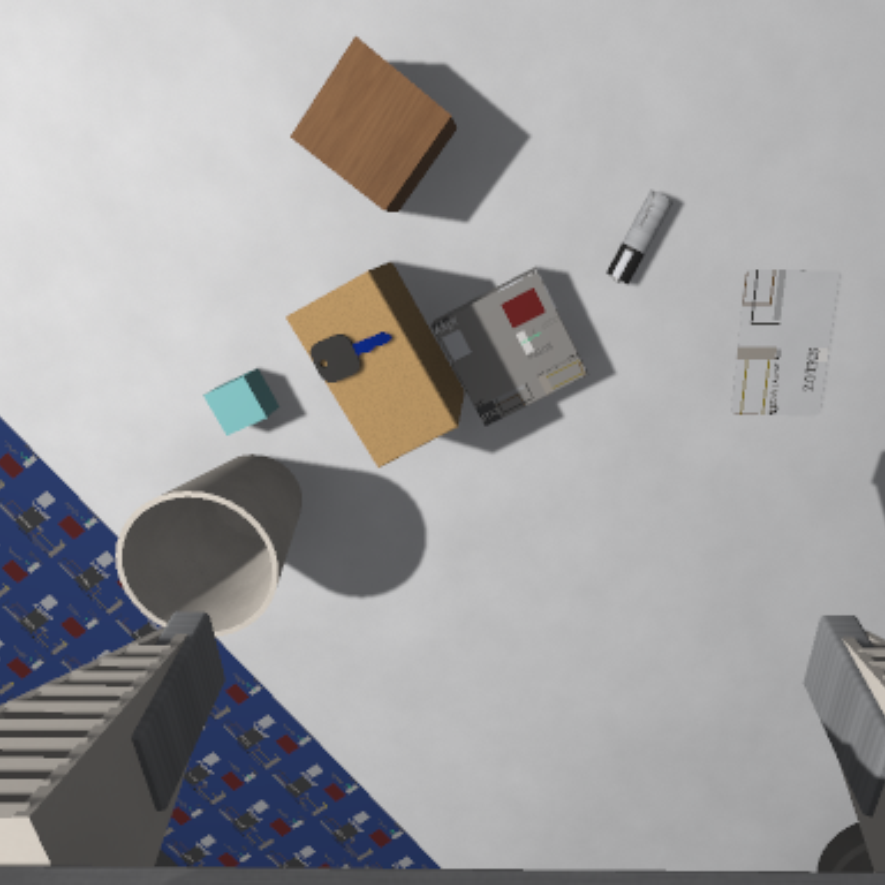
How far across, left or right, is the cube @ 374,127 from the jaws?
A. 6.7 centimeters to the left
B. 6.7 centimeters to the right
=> A
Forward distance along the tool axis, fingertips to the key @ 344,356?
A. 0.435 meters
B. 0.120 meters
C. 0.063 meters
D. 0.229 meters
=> D
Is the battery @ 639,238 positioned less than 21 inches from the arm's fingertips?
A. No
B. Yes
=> B
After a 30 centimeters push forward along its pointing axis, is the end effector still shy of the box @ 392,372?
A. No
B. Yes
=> A
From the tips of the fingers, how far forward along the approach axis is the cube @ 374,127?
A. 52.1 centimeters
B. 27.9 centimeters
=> B
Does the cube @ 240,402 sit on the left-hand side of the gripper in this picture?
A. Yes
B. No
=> A
